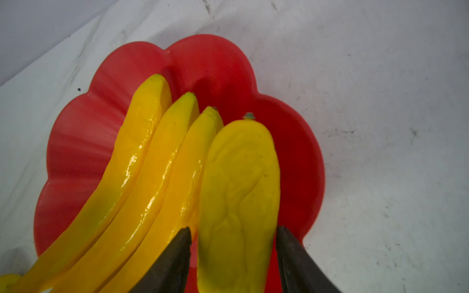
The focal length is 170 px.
Query: Of the two sideways gaps around the yellow ridged fruit at (x=106, y=256), is the gap to the left border the larger one?
Result: No
Query: Rotate the picture 90 degrees clockwise: which edge, top or bottom, is the yellow ridged fruit at (x=106, y=256) now closer to?
Result: Top
